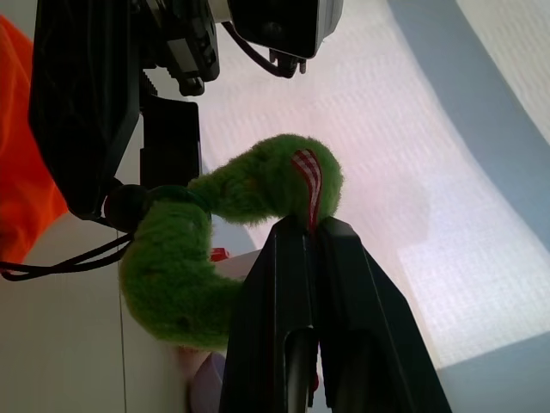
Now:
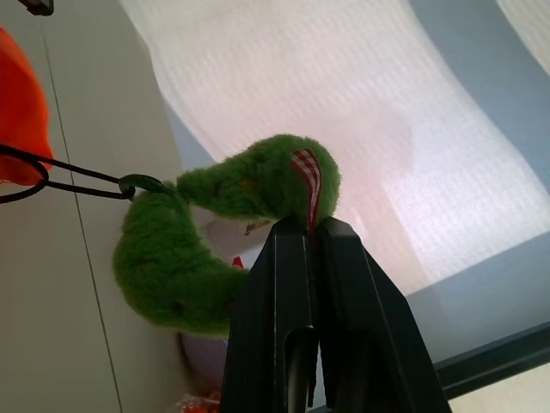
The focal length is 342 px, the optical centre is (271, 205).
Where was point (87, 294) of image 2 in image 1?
[111, 340]
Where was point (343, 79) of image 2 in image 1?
[367, 151]
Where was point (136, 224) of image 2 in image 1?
on the gripper
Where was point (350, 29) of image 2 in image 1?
[377, 107]
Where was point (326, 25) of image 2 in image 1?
[355, 101]
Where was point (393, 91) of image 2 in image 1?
[414, 167]
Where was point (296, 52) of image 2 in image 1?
[326, 123]
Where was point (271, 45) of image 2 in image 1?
[303, 114]
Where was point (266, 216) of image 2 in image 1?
on the gripper
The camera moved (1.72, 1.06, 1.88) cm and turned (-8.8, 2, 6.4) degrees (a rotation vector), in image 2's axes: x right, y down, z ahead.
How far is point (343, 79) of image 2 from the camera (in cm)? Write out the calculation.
In image 1: (367, 151)
Lens distortion: small
Corrected for the turn = (367, 151) rotated by (8.8, -2, -6.4) degrees = (348, 86)
Disparity in y = 86 − 79 = 7 px, too small to triangulate
Estimated depth ≈ 78.2 cm
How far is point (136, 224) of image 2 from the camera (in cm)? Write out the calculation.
In image 1: it moves with the camera, so can't triangulate
Estimated depth ≈ 10.7 cm
